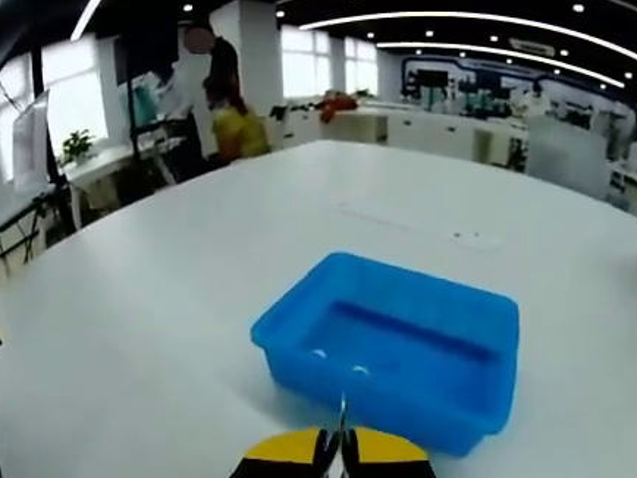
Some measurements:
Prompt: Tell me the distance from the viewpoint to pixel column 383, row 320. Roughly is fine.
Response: roughly 0.26 m

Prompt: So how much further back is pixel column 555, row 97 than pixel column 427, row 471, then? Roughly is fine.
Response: roughly 3.45 m

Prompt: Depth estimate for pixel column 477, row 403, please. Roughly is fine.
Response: roughly 0.18 m

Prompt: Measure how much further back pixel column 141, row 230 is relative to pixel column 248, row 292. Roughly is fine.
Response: roughly 0.18 m

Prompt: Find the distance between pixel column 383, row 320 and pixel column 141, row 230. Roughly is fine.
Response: roughly 0.46 m

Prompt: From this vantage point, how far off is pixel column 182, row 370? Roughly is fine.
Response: roughly 0.23 m

